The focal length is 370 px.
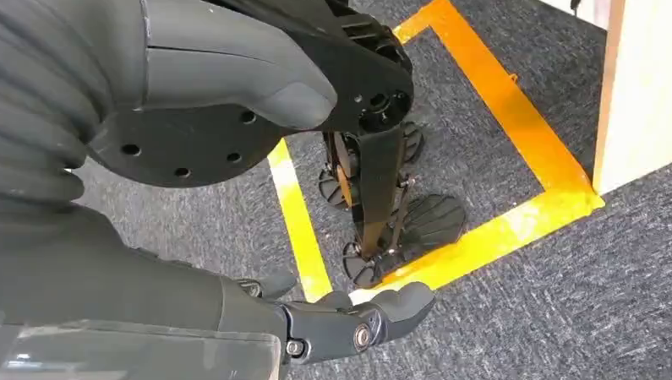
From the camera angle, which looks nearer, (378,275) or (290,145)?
(378,275)

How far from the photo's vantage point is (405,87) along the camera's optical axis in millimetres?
296

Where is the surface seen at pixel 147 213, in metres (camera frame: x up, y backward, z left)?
(-0.066, -1.033, 0.536)

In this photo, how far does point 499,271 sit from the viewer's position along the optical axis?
55.6cm

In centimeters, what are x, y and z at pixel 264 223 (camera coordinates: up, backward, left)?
(-7.5, -82.0, 16.1)

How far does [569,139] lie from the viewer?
0.578 metres

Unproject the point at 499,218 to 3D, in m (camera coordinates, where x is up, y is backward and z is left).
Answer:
(-0.046, -0.584, -0.263)

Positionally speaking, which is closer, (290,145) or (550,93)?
(550,93)

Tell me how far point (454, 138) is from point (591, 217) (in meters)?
0.250

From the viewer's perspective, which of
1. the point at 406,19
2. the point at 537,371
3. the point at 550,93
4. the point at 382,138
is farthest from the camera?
the point at 406,19

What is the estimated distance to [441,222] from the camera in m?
0.614

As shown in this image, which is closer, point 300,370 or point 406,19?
point 300,370

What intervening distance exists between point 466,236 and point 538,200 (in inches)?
4.83

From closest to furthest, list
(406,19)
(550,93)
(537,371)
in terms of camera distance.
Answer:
1. (537,371)
2. (550,93)
3. (406,19)

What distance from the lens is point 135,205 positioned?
3.530ft

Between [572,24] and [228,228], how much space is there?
2.638ft

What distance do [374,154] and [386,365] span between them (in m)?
0.391

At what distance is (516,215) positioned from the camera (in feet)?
1.878

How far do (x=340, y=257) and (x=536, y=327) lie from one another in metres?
0.342

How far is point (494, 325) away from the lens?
21.01 inches

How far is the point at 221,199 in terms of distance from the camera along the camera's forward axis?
35.81 inches

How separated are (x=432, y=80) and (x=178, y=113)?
2.107ft

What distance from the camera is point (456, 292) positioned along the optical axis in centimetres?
57.5
